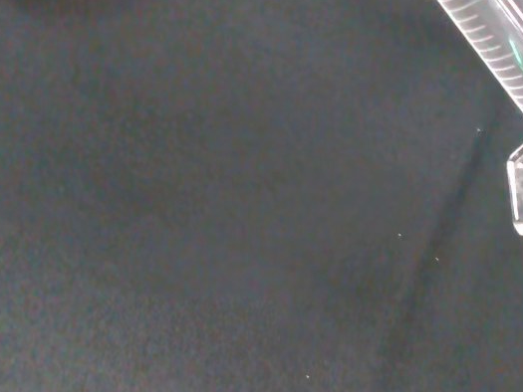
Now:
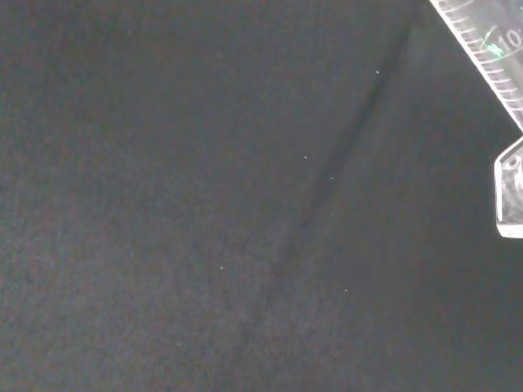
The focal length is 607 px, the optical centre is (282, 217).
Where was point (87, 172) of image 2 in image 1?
[148, 265]
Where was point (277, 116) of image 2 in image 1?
[359, 190]
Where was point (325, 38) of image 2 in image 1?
[407, 100]
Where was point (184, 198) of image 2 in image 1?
[257, 290]
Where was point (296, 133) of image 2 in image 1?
[384, 208]
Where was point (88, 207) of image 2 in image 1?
[149, 305]
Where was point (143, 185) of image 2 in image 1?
[210, 277]
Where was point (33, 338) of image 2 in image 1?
out of view
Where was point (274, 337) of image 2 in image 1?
out of view
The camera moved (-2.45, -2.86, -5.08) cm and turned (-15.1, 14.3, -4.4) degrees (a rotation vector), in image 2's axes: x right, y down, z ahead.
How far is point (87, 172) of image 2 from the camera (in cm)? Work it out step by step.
Match in image 1: (148, 265)
Lens distortion: small
With the camera's turn undone = (148, 265) rotated by (15.1, -14.3, 4.4) degrees = (-26, 82)
Parallax in x = -26 - 87 = -113 px
Pixels from centre = -26 - 282 = -308 px
Depth = (focal length * move right - pixels from centre * move ahead) / parallax = (607 * (-2.45) - (-308) * (-5.08)) / (-113) = (-1487.15 - 1564.64) / (-113) = -3051.79 / (-113) = 27.0 cm
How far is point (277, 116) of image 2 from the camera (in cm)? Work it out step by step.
Match in image 1: (359, 190)
Lens distortion: small
With the camera's turn undone = (359, 190) rotated by (15.1, -14.3, 4.4) degrees = (214, 24)
Parallax in y = 24 - 116 = -92 px
Pixels from centre = 24 - 217 = -193 px
Depth = (focal length * move down - pixels from centre * move ahead) / parallax = (607 * (-2.86) - (-193) * (-5.08)) / (-92) = (-1736.02 - 980.44) / (-92) = -2716.46 / (-92) = 29.5 cm
